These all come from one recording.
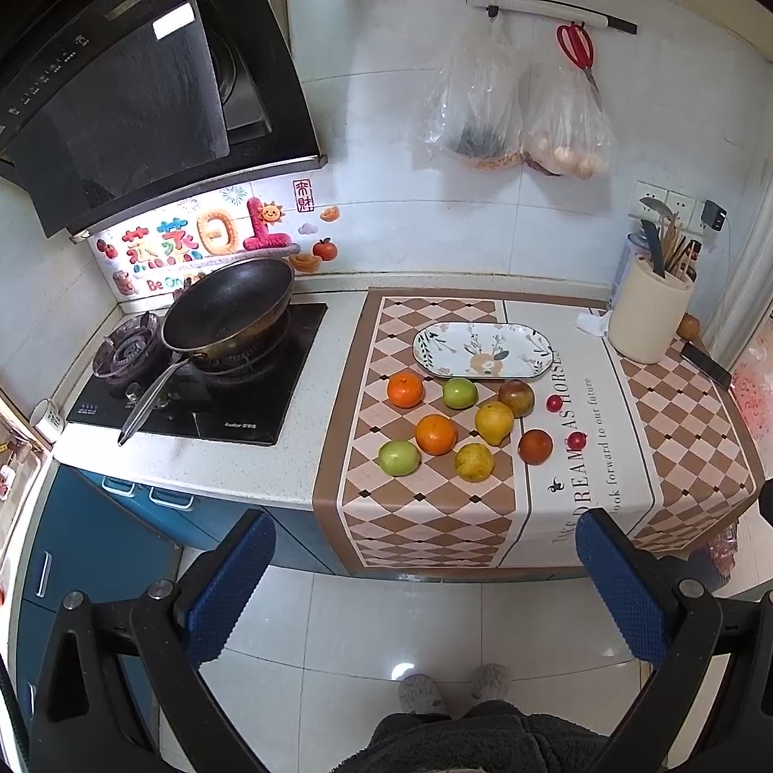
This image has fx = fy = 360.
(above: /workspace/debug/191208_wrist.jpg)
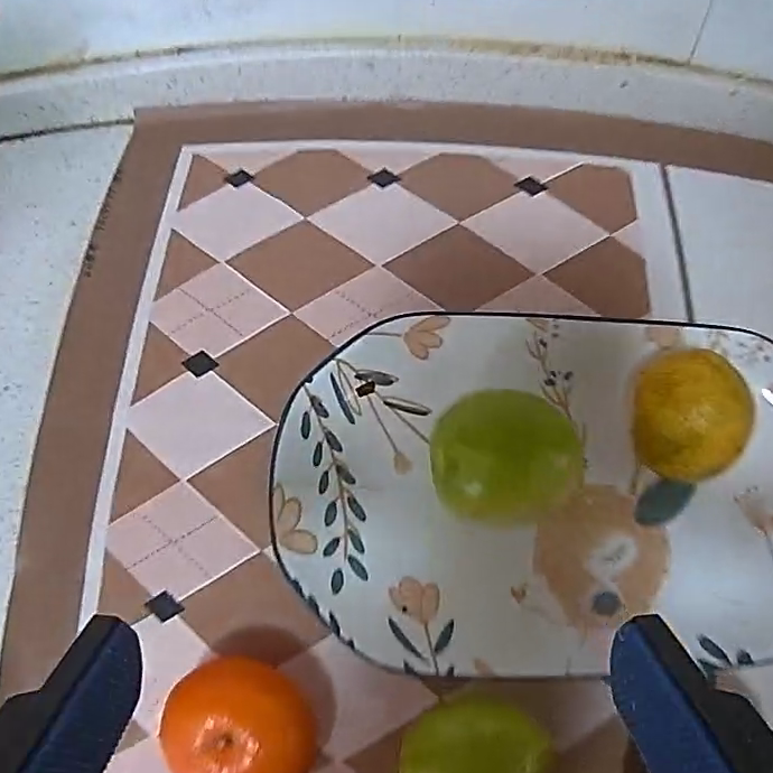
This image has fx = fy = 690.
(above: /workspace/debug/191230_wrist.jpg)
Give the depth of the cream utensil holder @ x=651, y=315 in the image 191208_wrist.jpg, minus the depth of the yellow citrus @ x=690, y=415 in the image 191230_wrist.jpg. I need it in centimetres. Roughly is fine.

37 cm

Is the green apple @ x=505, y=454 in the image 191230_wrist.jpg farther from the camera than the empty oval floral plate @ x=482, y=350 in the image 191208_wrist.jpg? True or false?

false

